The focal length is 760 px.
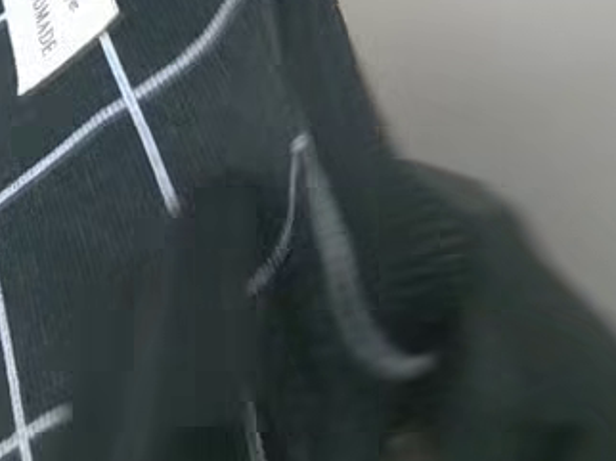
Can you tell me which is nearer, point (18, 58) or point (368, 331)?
point (368, 331)

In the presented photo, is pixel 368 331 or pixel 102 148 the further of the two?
pixel 102 148

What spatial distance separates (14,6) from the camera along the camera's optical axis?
13.6 centimetres

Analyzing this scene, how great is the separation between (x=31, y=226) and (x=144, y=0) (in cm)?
4.0

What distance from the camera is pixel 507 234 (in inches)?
3.41

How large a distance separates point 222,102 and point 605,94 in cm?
5.5

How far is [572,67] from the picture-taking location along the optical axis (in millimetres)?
115

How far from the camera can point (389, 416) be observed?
0.262 ft

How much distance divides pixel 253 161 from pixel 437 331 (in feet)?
0.112

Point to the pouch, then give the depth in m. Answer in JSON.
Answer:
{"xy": [25, 274], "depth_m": 0.116}

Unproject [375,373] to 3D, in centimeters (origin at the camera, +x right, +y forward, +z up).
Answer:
(0.7, 7.8, -1.4)

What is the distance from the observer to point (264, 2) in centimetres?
10.4

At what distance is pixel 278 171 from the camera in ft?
0.304

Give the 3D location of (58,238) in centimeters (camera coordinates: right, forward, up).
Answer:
(-3.8, 11.5, -0.1)

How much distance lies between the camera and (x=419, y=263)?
77 millimetres

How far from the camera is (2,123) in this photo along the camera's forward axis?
12.8cm

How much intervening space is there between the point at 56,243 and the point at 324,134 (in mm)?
48

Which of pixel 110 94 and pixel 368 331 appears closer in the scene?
pixel 368 331
